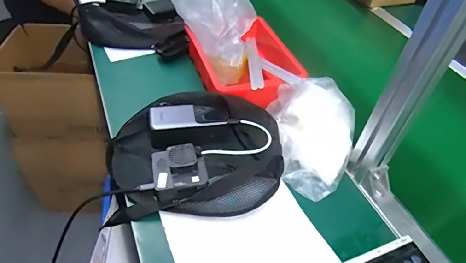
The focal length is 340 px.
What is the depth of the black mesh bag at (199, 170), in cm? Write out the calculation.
Endpoints: (106, 158), (283, 160)
Physical size ~ 28.2 cm
Size in pixels = sqrt((283 - 106)**2 + (160 - 158)**2) = 177 px
Distance from the camera = focal length * physical size / size in pixels = 340 * 28.2 / 177 = 54.2 cm
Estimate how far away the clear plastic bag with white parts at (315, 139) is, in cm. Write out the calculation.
Endpoints: (314, 77), (314, 201)
Physical size ~ 20.1 cm
Size in pixels = 201 - 77 = 124 px
Distance from the camera = focal length * physical size / size in pixels = 340 * 20.1 / 124 = 55.1 cm
